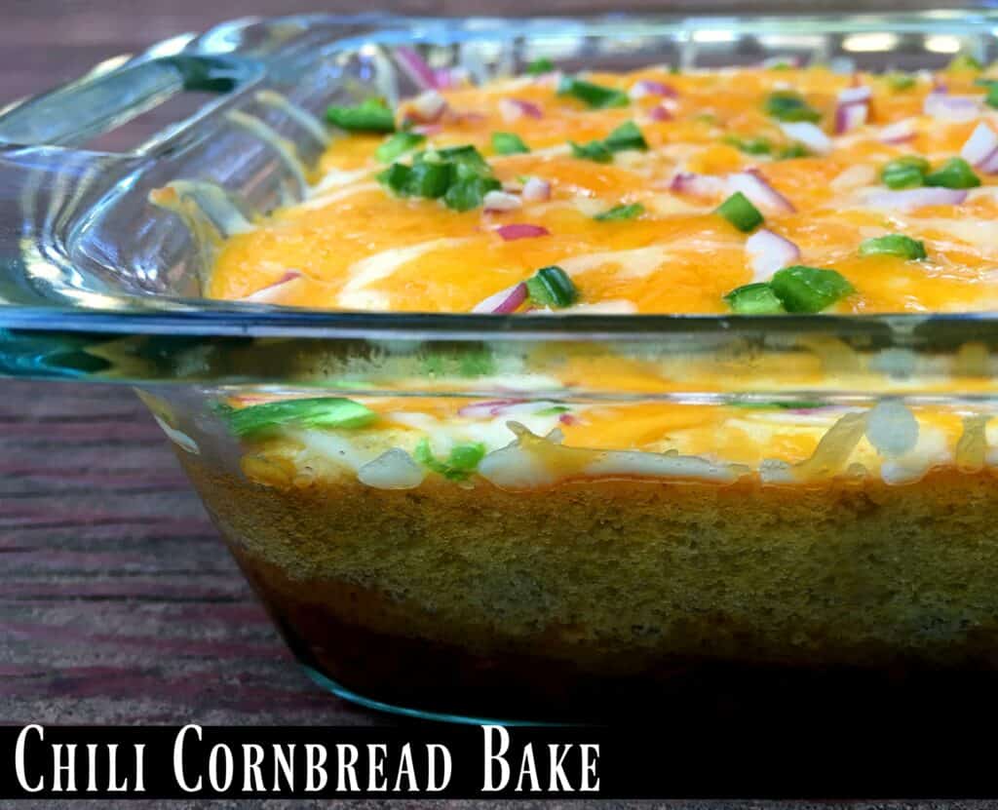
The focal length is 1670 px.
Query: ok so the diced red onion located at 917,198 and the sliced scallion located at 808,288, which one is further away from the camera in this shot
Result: The diced red onion.
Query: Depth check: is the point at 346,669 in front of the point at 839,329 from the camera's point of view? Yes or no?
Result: No.
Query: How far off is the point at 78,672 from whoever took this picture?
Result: 0.235 m.
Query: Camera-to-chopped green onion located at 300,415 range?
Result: 0.200 m.
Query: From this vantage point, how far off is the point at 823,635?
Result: 0.208 m.
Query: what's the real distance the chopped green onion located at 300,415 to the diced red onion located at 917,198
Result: 0.114 m.
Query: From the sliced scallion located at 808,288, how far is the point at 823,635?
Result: 0.047 m.
